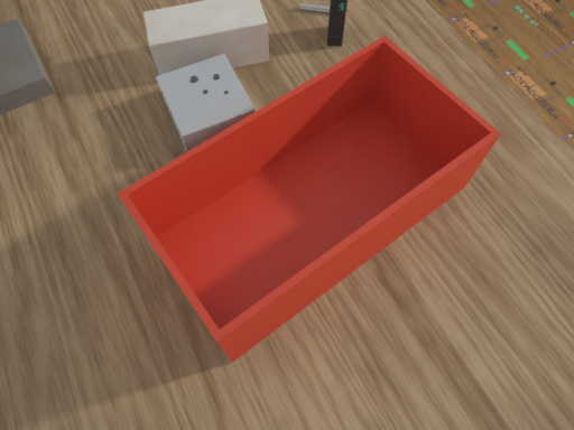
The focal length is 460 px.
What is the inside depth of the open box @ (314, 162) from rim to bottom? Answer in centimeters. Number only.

6.4

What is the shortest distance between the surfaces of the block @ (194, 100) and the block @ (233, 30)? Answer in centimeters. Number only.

1.0

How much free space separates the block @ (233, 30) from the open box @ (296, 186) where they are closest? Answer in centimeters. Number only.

8.7

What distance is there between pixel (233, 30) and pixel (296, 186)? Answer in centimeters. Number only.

13.9

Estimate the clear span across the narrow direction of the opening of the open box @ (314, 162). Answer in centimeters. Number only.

10.0

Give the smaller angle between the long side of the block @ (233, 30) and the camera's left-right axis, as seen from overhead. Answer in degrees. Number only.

15

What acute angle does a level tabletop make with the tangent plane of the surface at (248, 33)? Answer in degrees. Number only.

89

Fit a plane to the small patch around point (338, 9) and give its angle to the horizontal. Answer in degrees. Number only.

90

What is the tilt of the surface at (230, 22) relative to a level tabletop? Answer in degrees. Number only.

1

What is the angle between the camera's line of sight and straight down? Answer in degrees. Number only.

26

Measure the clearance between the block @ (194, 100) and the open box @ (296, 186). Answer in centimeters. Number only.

3.0

